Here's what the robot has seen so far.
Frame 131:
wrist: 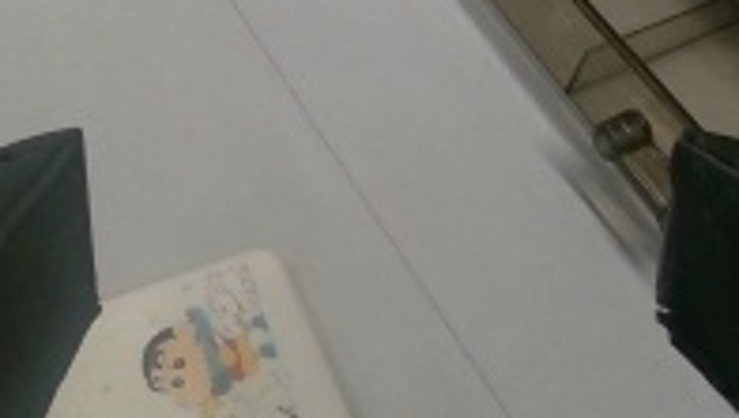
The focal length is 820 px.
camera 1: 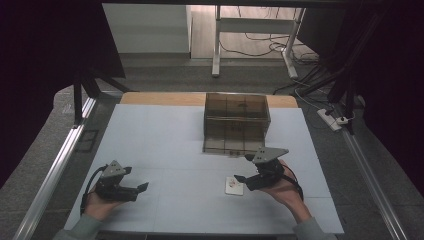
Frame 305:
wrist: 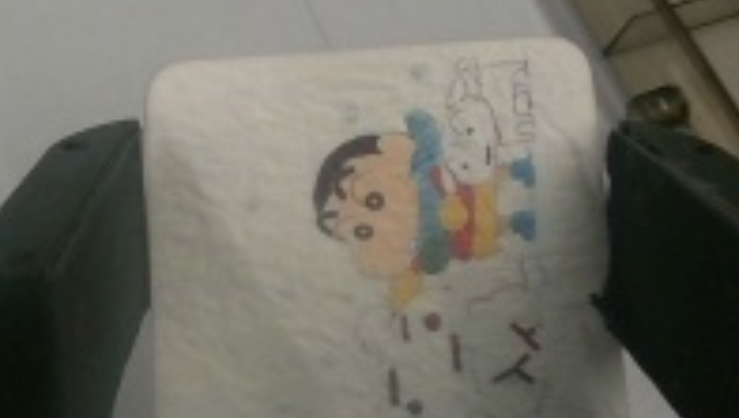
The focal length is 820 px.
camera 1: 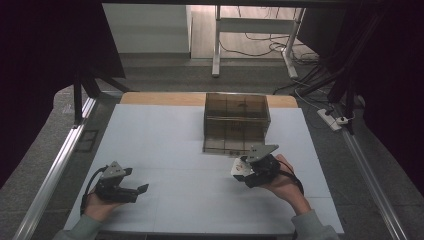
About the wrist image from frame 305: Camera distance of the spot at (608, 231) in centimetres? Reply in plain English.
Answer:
Along the camera's viewing axis, the spot at (608, 231) is 9.2 cm out.
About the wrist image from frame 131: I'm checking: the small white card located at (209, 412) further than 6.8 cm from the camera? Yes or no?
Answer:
Yes.
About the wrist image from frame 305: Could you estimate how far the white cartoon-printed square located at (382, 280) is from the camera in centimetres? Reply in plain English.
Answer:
The white cartoon-printed square located at (382, 280) is at a depth of 8.7 cm.
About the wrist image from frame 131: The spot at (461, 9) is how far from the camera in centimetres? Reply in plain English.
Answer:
The spot at (461, 9) appears at a camera distance of 23.7 cm.
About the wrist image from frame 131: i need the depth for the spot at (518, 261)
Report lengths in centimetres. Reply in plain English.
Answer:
From the lens, the spot at (518, 261) is about 19.8 cm away.
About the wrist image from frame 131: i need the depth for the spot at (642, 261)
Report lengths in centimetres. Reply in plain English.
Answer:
The estimated depth of the spot at (642, 261) from the camera is 20.3 cm.
